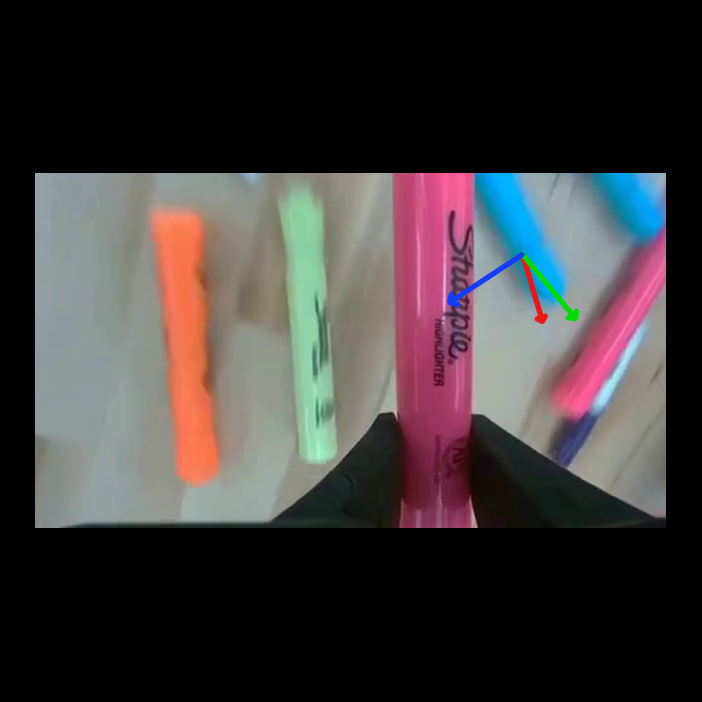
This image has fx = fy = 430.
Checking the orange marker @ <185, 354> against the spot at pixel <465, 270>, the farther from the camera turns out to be the orange marker @ <185, 354>.
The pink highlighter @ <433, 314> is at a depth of 87 mm.
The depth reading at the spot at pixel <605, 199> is 190 mm.
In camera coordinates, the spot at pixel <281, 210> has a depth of 184 mm.
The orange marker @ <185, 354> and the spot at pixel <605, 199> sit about 201 mm from each other.
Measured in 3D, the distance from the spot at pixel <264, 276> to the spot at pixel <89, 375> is 91 mm.
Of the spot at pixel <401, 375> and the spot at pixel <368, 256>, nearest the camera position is the spot at pixel <401, 375>.
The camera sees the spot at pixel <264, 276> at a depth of 195 mm.
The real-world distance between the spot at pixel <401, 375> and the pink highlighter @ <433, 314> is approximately 16 mm.
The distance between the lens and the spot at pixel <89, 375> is 203 mm.
